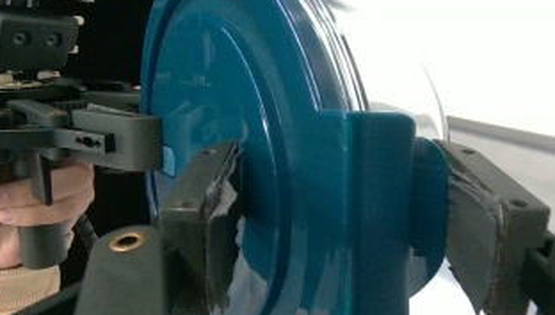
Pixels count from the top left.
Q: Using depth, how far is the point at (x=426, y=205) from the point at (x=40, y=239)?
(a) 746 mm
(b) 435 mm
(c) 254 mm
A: (c)
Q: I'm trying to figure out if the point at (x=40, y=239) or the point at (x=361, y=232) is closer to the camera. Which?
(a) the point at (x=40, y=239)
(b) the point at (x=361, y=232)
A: (b)
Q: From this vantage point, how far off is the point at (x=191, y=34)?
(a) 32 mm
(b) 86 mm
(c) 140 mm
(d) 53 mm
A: (c)
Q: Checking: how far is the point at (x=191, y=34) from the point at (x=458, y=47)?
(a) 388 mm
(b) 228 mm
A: (a)
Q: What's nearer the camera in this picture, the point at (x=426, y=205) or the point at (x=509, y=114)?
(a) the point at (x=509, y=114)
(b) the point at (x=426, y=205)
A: (b)
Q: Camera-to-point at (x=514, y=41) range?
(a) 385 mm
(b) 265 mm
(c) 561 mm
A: (a)
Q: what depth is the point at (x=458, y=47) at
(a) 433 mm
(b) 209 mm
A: (a)
